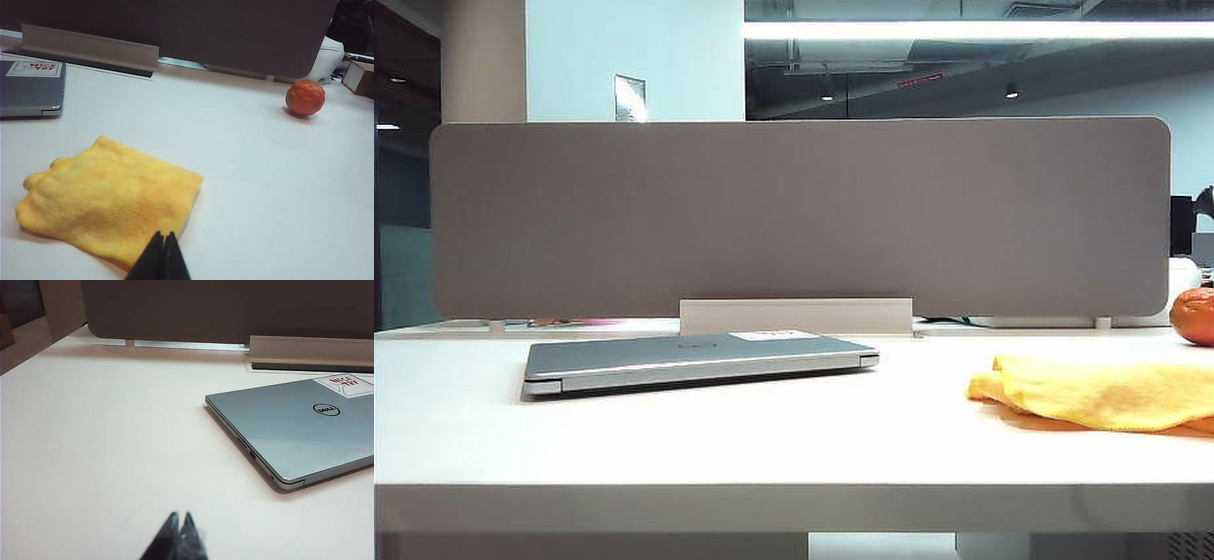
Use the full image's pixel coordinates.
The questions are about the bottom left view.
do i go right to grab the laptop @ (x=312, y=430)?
yes
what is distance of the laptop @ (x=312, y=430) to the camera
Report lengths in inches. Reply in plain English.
In camera coordinates, the laptop @ (x=312, y=430) has a depth of 16.2 inches.
